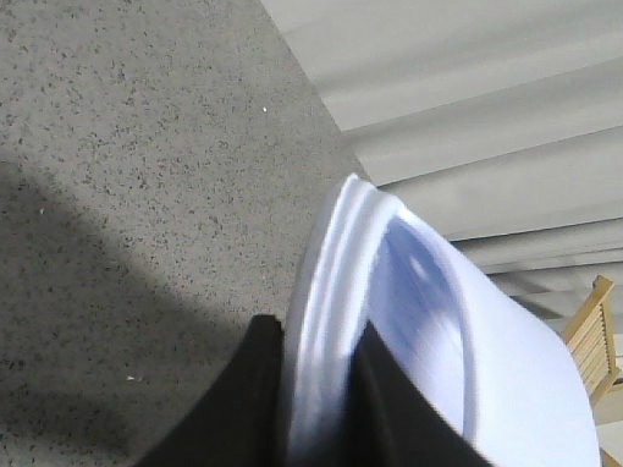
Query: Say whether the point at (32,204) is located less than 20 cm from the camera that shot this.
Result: No
